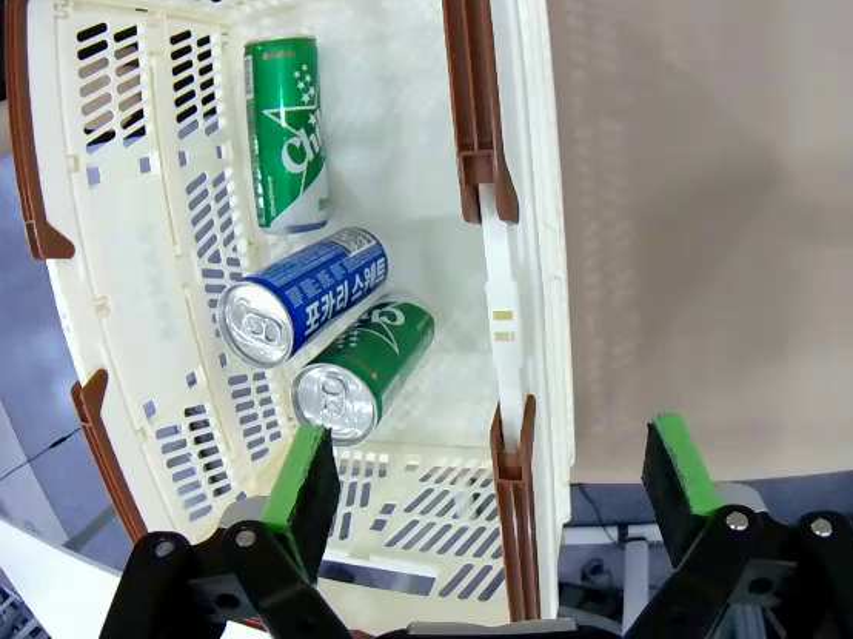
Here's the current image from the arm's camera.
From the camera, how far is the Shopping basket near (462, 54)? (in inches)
Estimated at 6.0in.
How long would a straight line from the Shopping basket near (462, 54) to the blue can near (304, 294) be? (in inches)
approx 7.3in
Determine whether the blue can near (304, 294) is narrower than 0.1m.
yes
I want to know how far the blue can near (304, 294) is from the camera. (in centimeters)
29.6cm from the camera.
